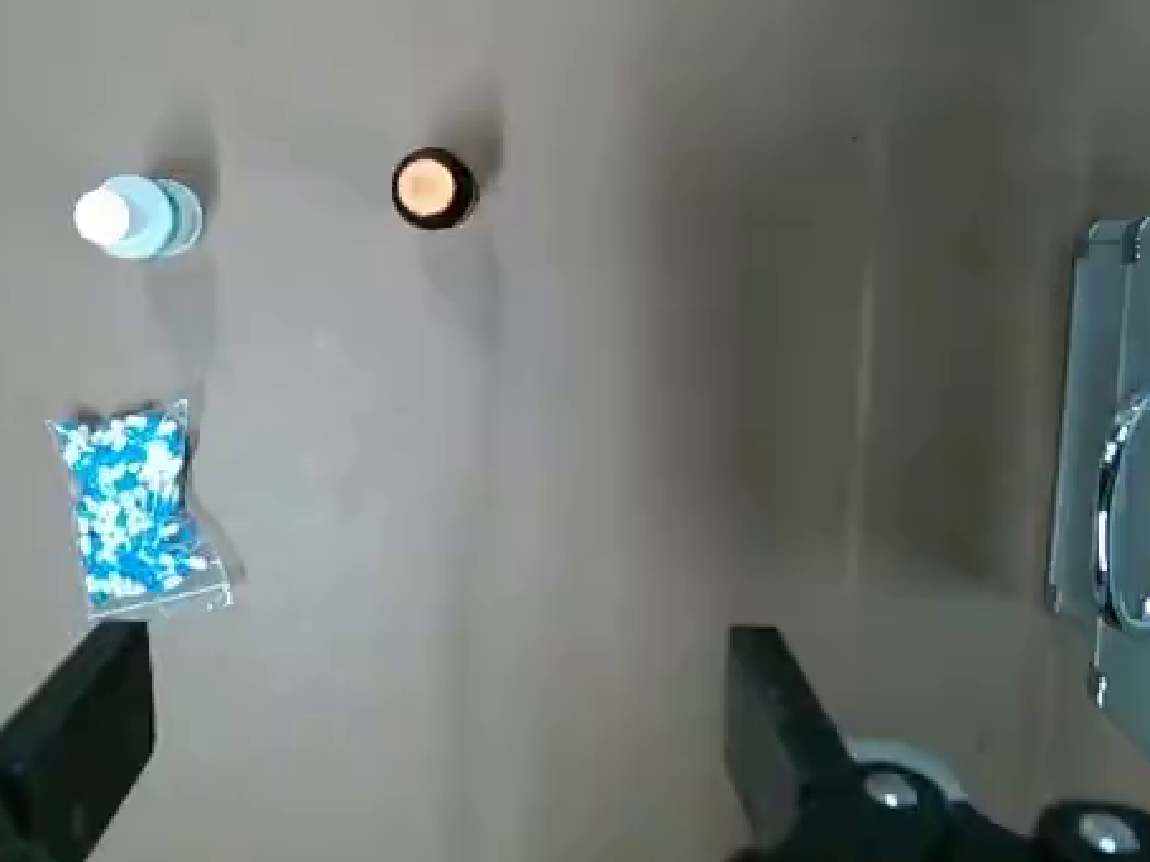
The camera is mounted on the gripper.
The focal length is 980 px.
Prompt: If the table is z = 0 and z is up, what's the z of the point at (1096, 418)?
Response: about 4.3 centimeters

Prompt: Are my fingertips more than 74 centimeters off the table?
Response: no

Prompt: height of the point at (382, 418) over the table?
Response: about 0.0 centimeters

